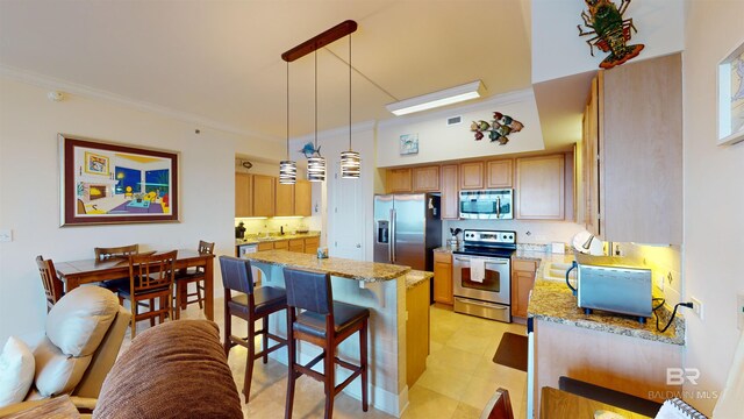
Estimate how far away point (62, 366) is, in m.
1.41
